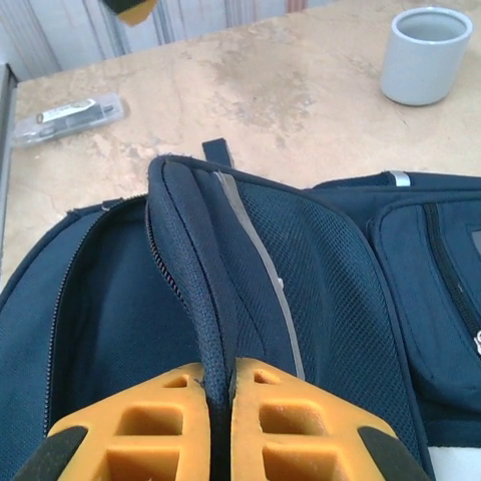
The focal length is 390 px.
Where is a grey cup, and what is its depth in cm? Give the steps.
Pixel: (424, 55)
Endpoints: (387, 48), (460, 64)
Size in the image = √((460 − 387)² + (64 − 48)²) = 75 px
Real size ≈ 7.2 cm
Distance = focal length × real size ÷ size in the image = 390 × 7.2 ÷ 75 = 37.4 cm
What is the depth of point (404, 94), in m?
0.407
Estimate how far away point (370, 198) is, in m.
0.263
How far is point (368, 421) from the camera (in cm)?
6.5
